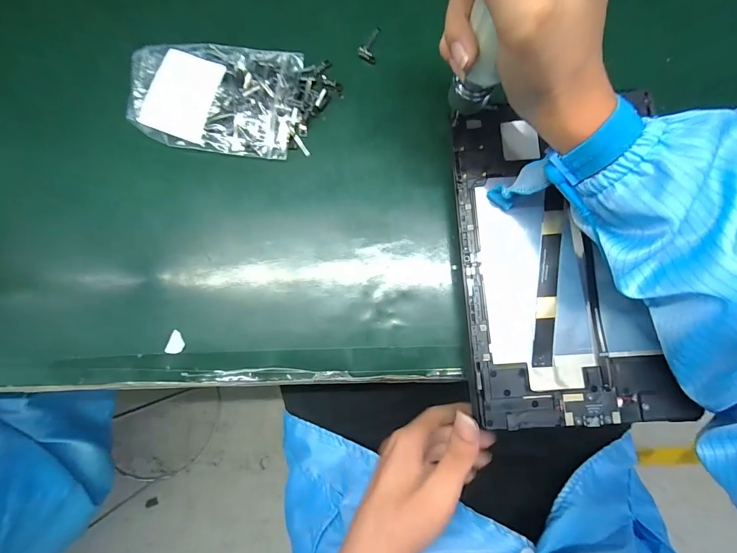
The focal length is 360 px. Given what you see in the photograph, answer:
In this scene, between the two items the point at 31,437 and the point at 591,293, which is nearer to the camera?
the point at 591,293

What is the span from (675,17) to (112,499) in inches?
62.84

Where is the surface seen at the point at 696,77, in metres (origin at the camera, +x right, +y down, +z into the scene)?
(0.586, -0.356, 0.648)

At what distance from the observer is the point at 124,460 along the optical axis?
93.9cm

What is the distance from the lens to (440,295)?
0.292 meters

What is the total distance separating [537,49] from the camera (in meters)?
0.164

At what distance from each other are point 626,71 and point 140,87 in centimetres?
87.0

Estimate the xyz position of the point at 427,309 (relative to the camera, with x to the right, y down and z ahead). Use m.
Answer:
(0.047, 0.026, 0.292)

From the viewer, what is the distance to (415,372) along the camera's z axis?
284 millimetres

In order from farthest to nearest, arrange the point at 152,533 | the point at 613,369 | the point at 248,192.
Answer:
the point at 152,533 → the point at 248,192 → the point at 613,369

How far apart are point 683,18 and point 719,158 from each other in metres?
0.700

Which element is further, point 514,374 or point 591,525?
point 591,525

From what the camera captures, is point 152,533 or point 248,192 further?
point 152,533

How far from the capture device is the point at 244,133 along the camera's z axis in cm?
30.6

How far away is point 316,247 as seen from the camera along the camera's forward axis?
0.990 ft

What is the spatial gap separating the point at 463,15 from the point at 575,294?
8.06 inches

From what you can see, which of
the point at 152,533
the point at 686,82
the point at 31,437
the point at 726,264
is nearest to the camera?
the point at 726,264

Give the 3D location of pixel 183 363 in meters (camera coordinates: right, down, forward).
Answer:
(-0.149, 0.071, 0.293)

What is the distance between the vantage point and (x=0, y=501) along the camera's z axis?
1.399 feet

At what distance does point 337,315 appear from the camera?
0.958 feet

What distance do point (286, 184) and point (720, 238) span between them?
0.924 ft

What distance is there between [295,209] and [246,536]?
1.068m

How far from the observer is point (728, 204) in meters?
0.188
